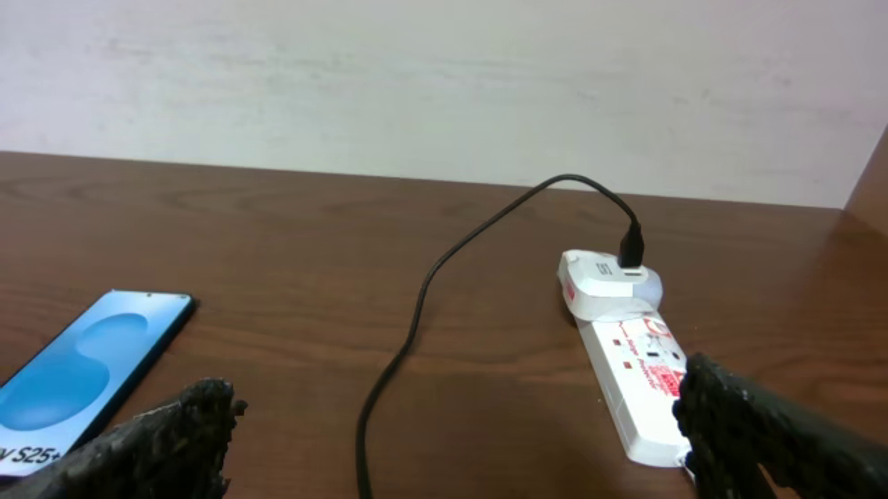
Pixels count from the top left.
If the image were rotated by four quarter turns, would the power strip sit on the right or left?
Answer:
Right.
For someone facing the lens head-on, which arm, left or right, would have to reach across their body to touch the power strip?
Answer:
Right.
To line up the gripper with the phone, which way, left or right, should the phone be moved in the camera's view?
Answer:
Right.
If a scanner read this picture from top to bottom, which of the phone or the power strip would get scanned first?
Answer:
The power strip.
